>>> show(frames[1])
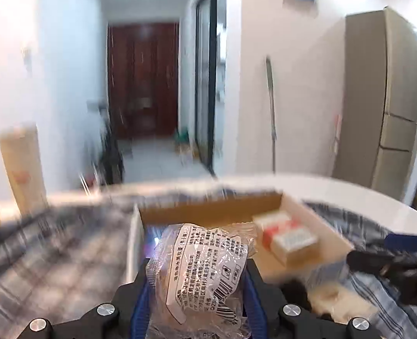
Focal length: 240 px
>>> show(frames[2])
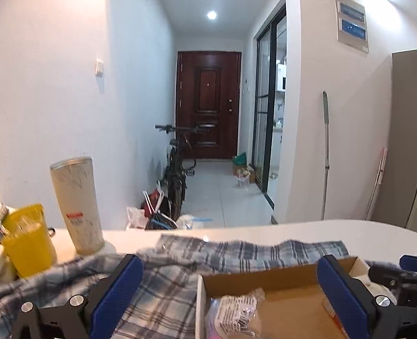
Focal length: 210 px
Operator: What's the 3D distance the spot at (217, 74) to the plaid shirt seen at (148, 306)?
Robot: 4.11 m.
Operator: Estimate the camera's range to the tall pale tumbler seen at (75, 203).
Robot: 0.30 m.
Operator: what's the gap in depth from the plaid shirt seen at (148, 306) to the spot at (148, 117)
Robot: 2.02 m.
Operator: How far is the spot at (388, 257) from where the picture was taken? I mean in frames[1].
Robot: 0.12 m.
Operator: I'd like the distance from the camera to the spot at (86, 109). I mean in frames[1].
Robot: 2.35 m.
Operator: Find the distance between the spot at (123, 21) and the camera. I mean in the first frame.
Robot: 3.34 m.
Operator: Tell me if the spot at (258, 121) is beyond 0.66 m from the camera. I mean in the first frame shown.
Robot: Yes.
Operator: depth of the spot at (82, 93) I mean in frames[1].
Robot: 2.14 m.
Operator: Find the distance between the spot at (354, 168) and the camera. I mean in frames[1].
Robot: 1.68 m.
